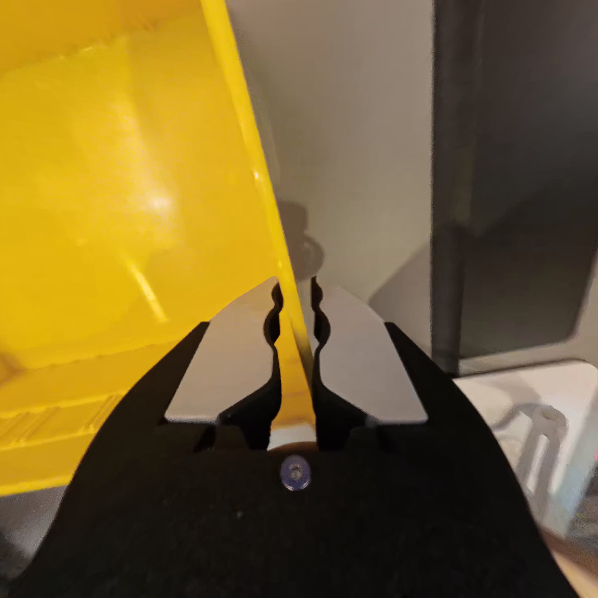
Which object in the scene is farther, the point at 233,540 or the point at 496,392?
the point at 496,392

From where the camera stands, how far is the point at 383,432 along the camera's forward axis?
6.2cm

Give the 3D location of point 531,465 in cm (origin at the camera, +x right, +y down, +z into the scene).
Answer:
(18.2, 13.0, 19.6)

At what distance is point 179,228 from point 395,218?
0.149m

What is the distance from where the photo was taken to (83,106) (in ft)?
0.469

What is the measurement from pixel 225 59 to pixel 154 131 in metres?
0.113

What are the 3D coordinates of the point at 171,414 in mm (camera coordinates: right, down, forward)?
(-32, 29, 63)

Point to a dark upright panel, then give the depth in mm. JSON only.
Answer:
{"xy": [518, 161], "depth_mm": 158}

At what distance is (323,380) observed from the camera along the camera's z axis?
73mm

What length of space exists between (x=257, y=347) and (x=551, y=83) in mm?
215

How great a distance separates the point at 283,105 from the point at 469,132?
11.2 centimetres

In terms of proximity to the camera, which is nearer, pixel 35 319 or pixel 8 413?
pixel 8 413

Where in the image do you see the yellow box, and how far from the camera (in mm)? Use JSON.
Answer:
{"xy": [113, 194], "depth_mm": 163}

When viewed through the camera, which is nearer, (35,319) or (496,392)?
(35,319)

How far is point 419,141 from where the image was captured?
15.3cm

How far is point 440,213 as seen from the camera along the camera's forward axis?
172 millimetres

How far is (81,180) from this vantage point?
16.0cm

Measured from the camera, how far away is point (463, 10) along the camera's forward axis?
0.128 meters

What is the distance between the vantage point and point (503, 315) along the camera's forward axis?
206mm
